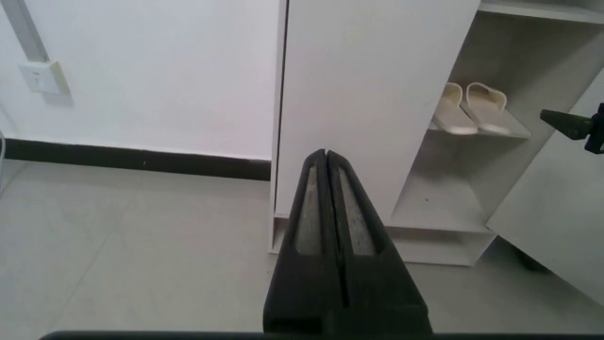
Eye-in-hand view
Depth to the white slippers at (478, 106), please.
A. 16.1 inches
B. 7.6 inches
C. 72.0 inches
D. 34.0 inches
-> A.
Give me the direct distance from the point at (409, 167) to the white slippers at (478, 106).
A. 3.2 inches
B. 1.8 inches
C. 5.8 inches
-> C.
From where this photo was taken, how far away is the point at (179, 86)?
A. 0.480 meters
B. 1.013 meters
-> A.
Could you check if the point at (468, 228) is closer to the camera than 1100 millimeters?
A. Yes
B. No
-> A.
